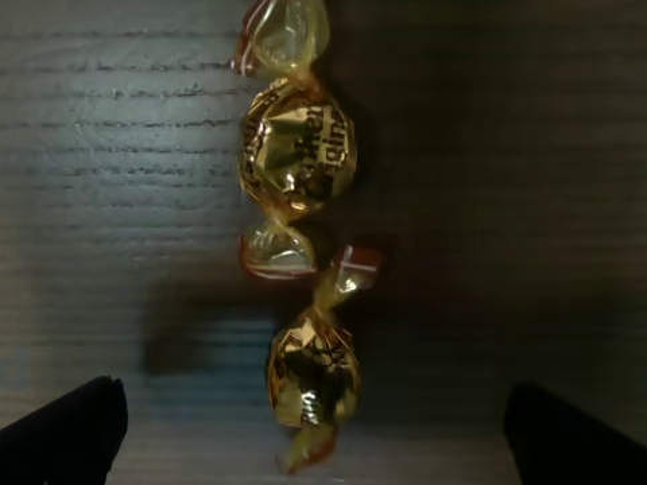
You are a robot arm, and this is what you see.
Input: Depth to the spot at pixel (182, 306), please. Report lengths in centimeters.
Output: 10.2 cm
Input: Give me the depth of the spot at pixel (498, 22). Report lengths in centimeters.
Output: 8.7 cm
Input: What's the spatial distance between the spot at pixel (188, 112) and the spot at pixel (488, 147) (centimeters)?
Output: 6.3 cm
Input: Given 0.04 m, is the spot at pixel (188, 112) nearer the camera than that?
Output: no
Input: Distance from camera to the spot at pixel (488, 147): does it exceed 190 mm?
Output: no
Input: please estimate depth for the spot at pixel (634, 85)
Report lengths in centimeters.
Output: 9.1 cm
